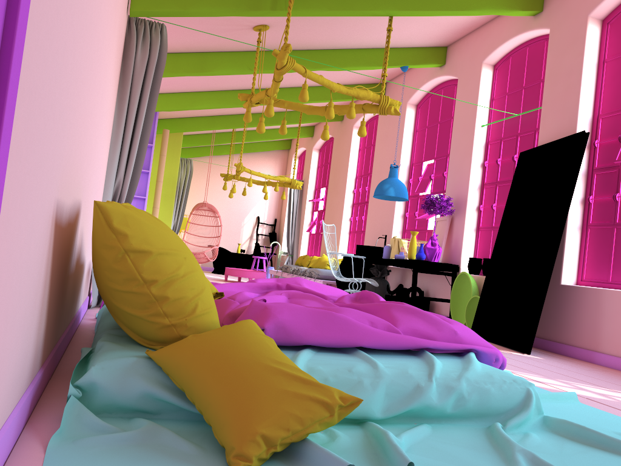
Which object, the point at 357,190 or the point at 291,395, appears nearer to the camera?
the point at 291,395

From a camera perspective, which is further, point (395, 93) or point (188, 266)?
point (395, 93)

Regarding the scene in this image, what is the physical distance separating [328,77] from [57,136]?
26.0ft

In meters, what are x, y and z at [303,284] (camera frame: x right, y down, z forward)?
(-0.05, 0.33, 3.92)

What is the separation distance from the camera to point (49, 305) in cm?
206

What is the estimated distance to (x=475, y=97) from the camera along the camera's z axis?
7.35 meters

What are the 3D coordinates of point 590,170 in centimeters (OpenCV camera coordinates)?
(291, -72, 559)

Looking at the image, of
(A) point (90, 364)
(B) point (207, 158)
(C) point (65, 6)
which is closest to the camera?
(C) point (65, 6)

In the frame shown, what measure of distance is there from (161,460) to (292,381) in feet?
1.52

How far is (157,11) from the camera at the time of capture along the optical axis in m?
4.89

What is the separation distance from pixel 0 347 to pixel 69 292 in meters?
1.67

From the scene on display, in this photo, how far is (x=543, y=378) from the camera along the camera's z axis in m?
3.84

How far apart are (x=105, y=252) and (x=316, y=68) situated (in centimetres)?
610

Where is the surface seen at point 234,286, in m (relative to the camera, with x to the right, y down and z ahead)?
(-0.47, 0.30, 3.35)

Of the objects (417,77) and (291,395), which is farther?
(417,77)

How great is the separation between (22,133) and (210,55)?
6282 millimetres

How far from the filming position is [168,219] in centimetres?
1173

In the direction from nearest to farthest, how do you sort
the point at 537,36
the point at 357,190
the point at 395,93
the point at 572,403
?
the point at 572,403, the point at 537,36, the point at 395,93, the point at 357,190

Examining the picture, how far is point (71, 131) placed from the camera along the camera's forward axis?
2036 mm

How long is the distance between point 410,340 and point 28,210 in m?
1.85

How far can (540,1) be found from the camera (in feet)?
20.6

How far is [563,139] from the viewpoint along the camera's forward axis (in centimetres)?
552

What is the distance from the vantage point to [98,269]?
2077 millimetres
